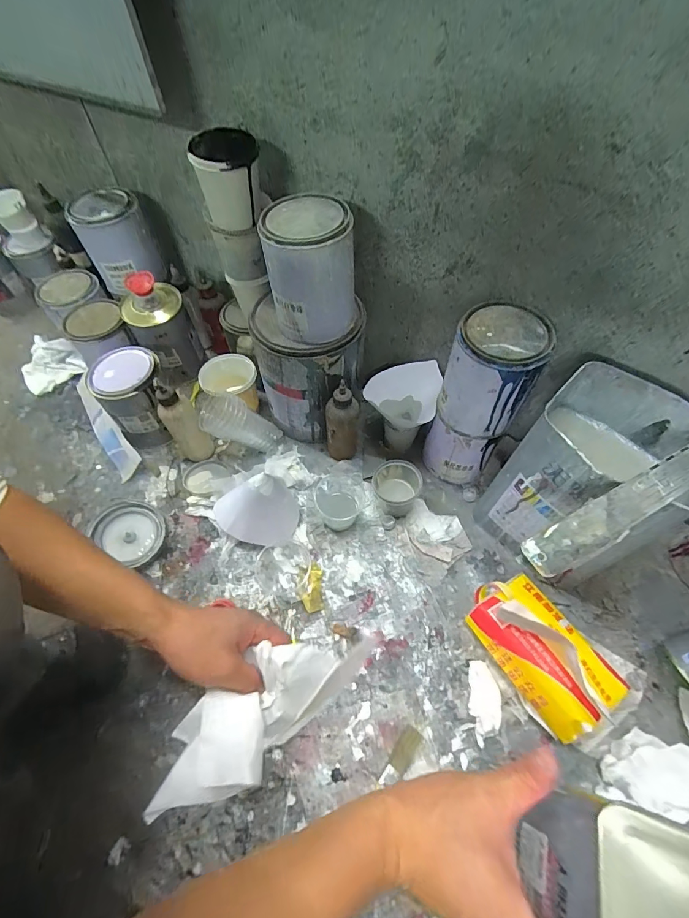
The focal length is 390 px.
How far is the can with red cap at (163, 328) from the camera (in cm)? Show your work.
Opposite edges: (138, 271), (186, 383)
Real size ≈ 21.4 cm
Apparent size = √((186 - 138)² + (383 - 271)²) = 122 px
Depth = focal length × real size / apparent size = 390 × 21.4 / 122 = 68.4 cm
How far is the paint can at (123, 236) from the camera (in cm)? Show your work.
Opposite edges: (76, 198), (125, 296)
Real size ≈ 18.5 cm
Apparent size = √((125 - 76)² + (296 - 198)²) = 110 px
Depth = focal length × real size / apparent size = 390 × 18.5 / 110 = 65.6 cm
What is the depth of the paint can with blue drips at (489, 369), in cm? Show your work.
Opposite edges: (518, 305), (467, 436)
Real size ≈ 17.8 cm
Apparent size = √((518 - 467)² + (436 - 305)²) = 141 px
Depth = focal length × real size / apparent size = 390 × 17.8 / 141 = 49.2 cm
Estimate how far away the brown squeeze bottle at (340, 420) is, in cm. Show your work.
Opposite edges: (342, 380), (342, 460)
Real size ≈ 12.6 cm
Apparent size = 460 - 380 = 80 px
Depth = focal length × real size / apparent size = 390 × 12.6 / 80 = 61.4 cm
